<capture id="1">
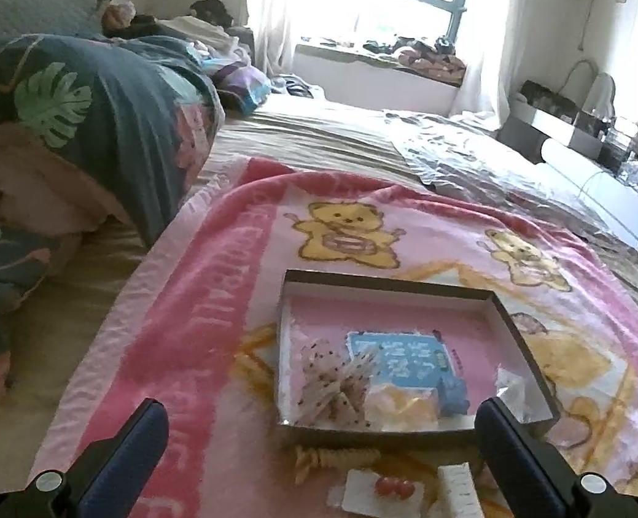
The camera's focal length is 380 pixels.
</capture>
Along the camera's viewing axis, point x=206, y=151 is 57.9 cm out.
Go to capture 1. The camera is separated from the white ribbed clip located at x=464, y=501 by 23.9 cm.
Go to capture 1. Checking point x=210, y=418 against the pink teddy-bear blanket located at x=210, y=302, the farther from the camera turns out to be the pink teddy-bear blanket located at x=210, y=302.
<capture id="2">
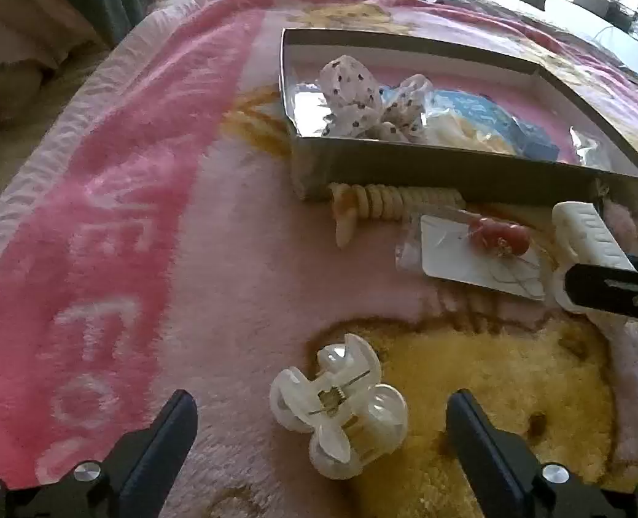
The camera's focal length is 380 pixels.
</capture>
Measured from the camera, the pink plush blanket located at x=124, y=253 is 17.5 cm away.
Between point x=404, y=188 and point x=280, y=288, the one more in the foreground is point x=280, y=288.
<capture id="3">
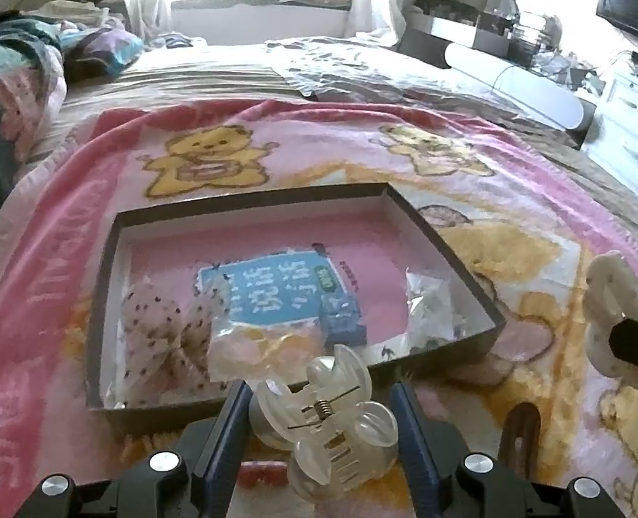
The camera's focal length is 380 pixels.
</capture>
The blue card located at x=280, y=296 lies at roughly 31.8 cm from the camera.
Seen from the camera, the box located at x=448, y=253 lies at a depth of 33.9 cm.
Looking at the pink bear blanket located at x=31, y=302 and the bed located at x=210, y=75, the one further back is the bed.
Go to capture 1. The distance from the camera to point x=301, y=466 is 27.7 cm.
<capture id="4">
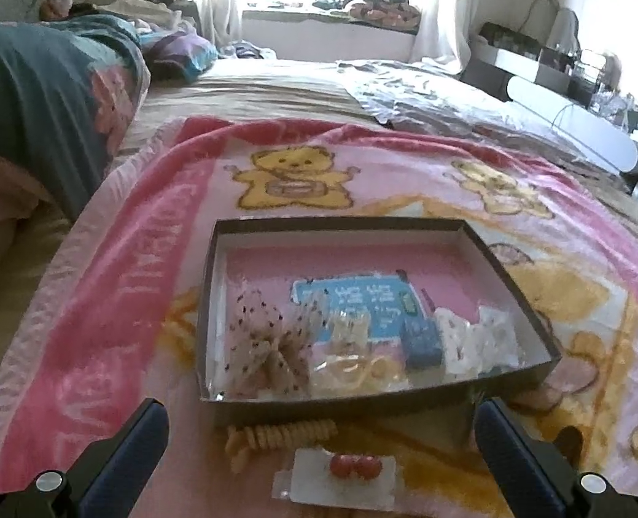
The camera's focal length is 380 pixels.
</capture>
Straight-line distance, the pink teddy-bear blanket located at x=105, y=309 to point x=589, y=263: 65.9 cm.
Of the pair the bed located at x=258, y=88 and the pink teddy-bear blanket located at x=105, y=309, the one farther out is the bed.
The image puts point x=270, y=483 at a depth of 21.7 cm.
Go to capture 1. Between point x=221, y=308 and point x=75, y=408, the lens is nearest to point x=75, y=408.
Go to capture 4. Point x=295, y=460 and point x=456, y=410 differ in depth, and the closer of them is point x=295, y=460.
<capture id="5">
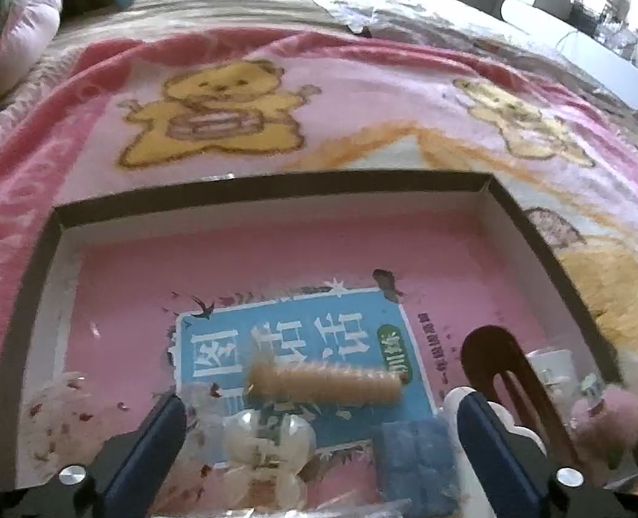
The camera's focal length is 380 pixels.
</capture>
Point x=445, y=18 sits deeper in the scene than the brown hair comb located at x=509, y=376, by 70.0 cm.
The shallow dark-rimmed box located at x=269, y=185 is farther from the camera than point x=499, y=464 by 15.4 cm.
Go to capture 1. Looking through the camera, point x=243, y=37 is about 224.0 cm away.
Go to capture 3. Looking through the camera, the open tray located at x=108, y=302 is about 27.5 cm away.
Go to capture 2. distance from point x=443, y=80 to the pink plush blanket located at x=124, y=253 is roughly 33.7 cm
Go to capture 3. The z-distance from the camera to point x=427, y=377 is 26.8 cm.
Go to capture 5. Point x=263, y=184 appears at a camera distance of 22.8 cm.
